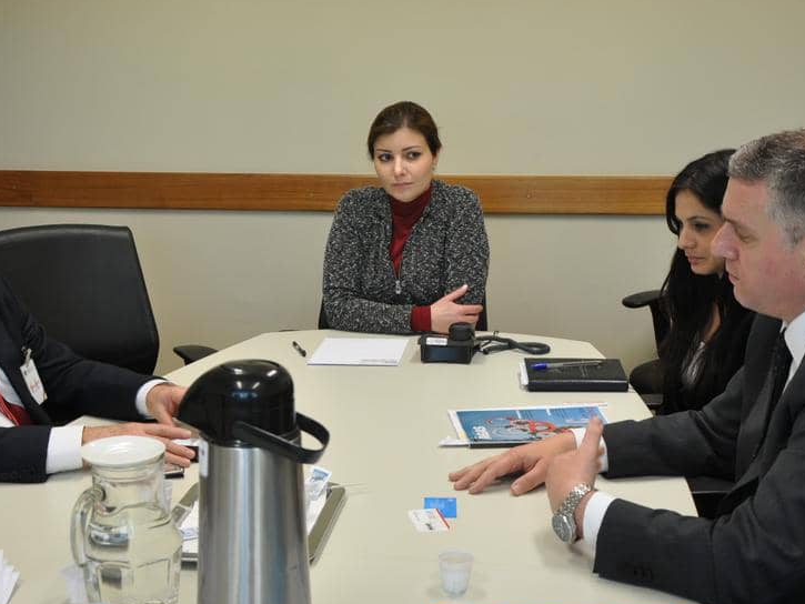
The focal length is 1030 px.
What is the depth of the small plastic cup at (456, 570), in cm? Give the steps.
Edge pixels: (456, 549), (456, 596)
Physical size ≈ 6.4 cm
Size in the image = 596 - 549 = 47 px
Distance from the camera = focal length * physical size / size in the image = 1030 * 6.4 / 47 = 140.3 cm
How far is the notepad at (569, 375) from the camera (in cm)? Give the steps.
Edge pixels: (522, 374), (627, 375)
Physical size ≈ 25.7 cm
Size in the image = sqrt((627 - 522)^2 + (375 - 374)^2) = 105 px
Distance from the camera = focal length * physical size / size in the image = 1030 * 25.7 / 105 = 252.1 cm
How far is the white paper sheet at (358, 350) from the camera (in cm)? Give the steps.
Edge pixels: (312, 351), (405, 350)
Physical size ≈ 25.6 cm
Size in the image = sqrt((405 - 312)^2 + (351 - 350)^2) = 93 px
Distance from the camera = focal length * physical size / size in the image = 1030 * 25.6 / 93 = 283.5 cm
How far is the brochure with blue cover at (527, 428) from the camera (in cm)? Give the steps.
Edge pixels: (453, 426), (606, 420)
Physical size ≈ 32.3 cm
Size in the image = sqrt((606 - 453)^2 + (426 - 420)^2) = 153 px
Distance from the camera = focal length * physical size / size in the image = 1030 * 32.3 / 153 = 217.4 cm
